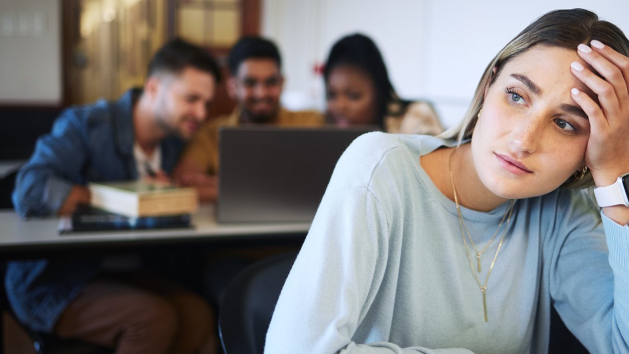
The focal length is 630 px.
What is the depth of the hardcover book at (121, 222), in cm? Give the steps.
Endpoints: (61, 220), (191, 215)
True size ≈ 37.0 cm
Size in the image = √((191 − 61)² + (220 − 215)²) = 130 px
Distance from the camera = focal length × true size ÷ size in the image = 630 × 37.0 ÷ 130 = 179.3 cm
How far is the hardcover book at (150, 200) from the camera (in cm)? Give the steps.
Endpoints: (90, 201), (198, 196)
True size ≈ 32.3 cm
Size in the image = √((198 − 90)² + (201 − 196)²) = 108 px
Distance from the camera = focal length × true size ÷ size in the image = 630 × 32.3 ÷ 108 = 188.4 cm
